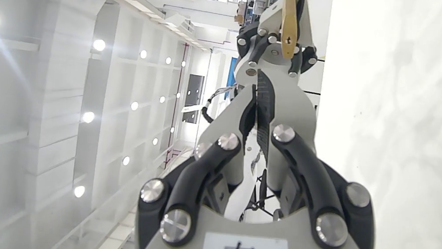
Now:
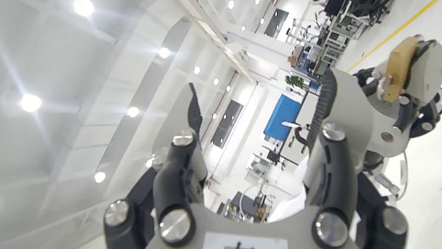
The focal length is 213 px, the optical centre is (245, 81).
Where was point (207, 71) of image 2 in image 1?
[155, 52]
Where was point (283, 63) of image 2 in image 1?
[231, 23]
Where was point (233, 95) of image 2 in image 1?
[191, 69]
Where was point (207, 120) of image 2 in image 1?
[172, 101]
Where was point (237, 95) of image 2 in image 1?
[195, 68]
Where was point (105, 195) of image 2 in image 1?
[92, 205]
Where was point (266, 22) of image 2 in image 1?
out of view
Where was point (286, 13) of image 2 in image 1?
out of view
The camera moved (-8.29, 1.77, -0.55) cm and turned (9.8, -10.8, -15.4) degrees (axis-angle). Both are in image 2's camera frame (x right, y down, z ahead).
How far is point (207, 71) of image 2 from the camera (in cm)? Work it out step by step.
Match in image 1: (155, 52)
Lens distortion: small
With the camera's turn undone = (155, 52) rotated by (-9.8, 10.8, 15.4) degrees = (205, 73)
Disparity in x = 205 - 207 = -2 px, too small to triangulate
Depth: about 649.4 cm
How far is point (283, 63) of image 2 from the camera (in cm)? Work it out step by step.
Match in image 1: (231, 23)
Lens distortion: small
With the camera's turn undone = (231, 23) rotated by (-9.8, 10.8, 15.4) degrees = (282, 64)
Disparity in x = 282 - 283 = -1 px, too small to triangulate
Depth: about 598.4 cm
